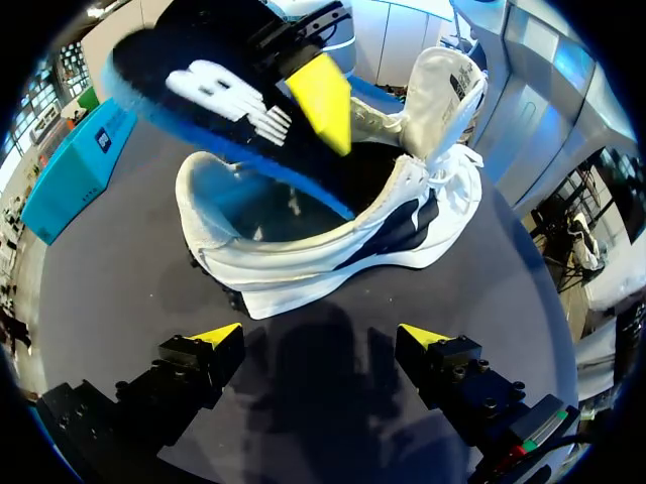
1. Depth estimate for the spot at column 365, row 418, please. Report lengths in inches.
5.0 in
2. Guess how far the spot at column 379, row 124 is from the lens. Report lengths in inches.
5.0 in
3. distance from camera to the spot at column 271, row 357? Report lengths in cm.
15.1 cm
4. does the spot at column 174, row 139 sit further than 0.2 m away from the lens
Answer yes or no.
yes
